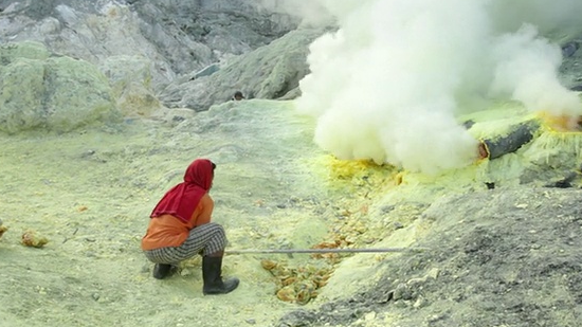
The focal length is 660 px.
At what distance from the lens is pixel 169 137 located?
314 inches

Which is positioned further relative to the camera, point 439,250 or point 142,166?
point 142,166

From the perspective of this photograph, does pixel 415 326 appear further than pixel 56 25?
No

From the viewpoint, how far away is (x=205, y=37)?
25.0m

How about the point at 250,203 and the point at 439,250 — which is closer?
the point at 439,250

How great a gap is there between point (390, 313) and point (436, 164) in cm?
278

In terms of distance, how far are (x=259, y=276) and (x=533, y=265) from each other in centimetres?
171

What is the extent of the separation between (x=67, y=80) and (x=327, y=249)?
17.4 feet

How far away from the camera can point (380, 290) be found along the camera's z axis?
11.3 ft

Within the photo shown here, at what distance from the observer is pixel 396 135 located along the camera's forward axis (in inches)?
239

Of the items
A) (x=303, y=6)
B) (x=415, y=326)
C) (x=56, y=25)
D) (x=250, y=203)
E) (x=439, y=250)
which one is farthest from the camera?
(x=303, y=6)

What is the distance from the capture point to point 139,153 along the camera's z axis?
24.3 feet

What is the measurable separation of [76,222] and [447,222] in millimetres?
2619

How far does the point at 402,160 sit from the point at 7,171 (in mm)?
3948

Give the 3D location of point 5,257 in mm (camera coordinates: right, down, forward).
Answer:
(-1592, 525, 3708)

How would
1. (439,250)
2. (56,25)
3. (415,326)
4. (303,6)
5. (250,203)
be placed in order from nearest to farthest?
1. (415,326)
2. (439,250)
3. (250,203)
4. (56,25)
5. (303,6)

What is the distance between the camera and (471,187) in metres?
5.48

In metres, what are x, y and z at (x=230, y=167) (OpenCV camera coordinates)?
(-0.58, 0.04, 6.35)

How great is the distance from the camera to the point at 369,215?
5.31m

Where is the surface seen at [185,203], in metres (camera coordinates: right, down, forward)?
(-0.61, 0.23, 3.81)

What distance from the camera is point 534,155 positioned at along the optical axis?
5.44 m

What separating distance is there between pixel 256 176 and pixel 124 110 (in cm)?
369

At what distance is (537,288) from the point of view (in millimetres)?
2882
